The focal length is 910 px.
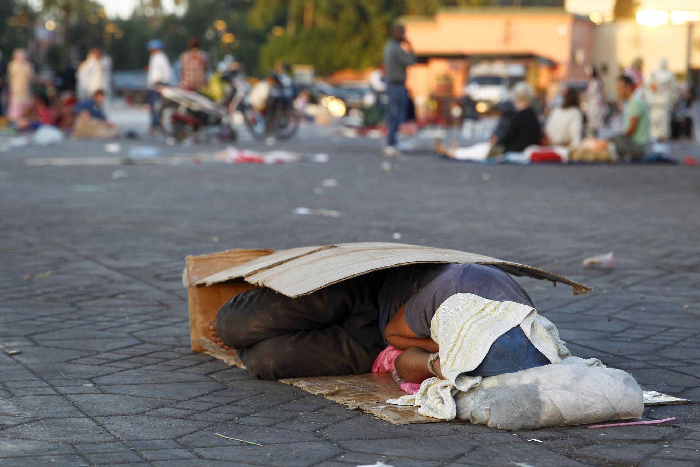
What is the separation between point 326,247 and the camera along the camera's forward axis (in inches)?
143

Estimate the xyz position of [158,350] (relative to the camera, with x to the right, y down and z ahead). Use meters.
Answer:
(-0.80, 0.49, 3.83)

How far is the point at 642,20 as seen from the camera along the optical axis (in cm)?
4316

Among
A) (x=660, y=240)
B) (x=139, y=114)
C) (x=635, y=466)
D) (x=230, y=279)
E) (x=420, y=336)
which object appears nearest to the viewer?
(x=635, y=466)

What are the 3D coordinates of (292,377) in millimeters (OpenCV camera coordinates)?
(-214, 540, 3424)

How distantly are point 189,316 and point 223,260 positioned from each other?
283 millimetres

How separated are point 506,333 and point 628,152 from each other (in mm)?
11713

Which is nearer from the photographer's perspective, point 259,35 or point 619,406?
point 619,406

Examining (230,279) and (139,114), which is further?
(139,114)

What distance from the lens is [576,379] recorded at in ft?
9.28

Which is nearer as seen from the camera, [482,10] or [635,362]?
[635,362]

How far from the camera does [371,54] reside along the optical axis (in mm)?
48938

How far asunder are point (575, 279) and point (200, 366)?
8.39ft

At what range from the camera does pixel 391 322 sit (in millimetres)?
3264

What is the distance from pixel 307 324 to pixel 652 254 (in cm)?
355

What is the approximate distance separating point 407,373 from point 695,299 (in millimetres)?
2273

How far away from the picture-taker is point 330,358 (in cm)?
343

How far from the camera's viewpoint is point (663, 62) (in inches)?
744

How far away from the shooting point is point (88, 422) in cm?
287

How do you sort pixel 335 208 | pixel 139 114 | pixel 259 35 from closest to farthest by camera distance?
pixel 335 208, pixel 139 114, pixel 259 35

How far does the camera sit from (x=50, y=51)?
67.1 metres

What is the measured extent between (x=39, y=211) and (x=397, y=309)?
18.5 ft

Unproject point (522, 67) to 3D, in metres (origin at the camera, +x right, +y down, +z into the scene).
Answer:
(7.16, -6.92, 38.03)
